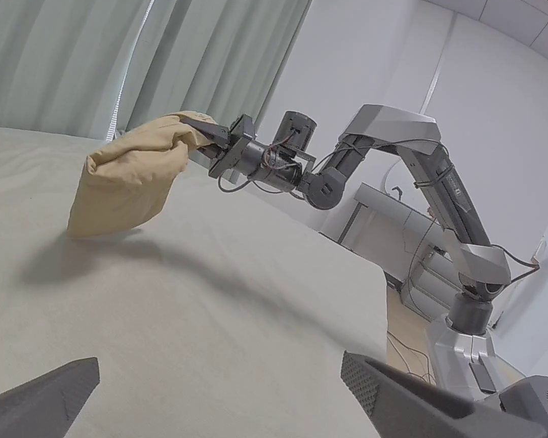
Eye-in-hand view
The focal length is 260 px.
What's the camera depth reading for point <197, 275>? Somewhere near 0.472 m.
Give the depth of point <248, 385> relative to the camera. I'd say 0.302 m.
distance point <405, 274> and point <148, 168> ~2.890 m
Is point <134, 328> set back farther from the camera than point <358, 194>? no
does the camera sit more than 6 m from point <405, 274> no
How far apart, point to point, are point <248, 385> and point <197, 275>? Approximately 0.232 m.
